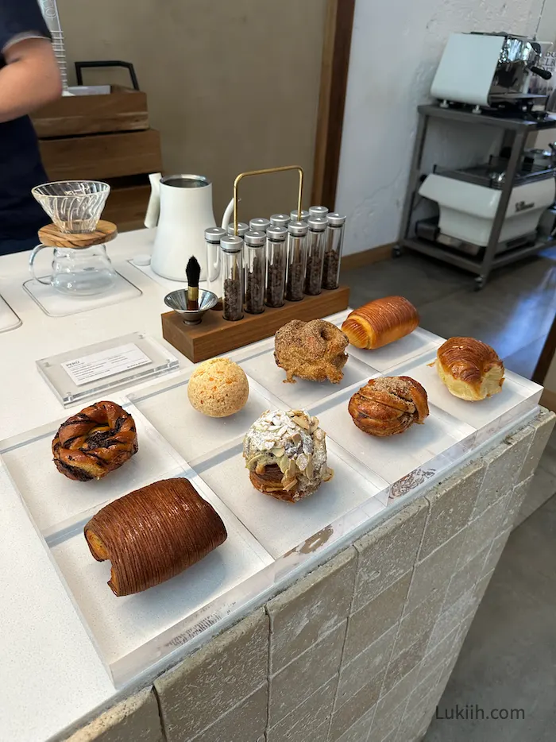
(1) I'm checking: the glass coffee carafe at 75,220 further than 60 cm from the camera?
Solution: yes
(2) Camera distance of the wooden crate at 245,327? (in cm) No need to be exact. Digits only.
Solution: 115
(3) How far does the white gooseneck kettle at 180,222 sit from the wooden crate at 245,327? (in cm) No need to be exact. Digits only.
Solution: 26
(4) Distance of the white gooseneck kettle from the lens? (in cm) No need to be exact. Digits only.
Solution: 129
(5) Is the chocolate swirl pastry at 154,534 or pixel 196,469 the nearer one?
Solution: chocolate swirl pastry at 154,534
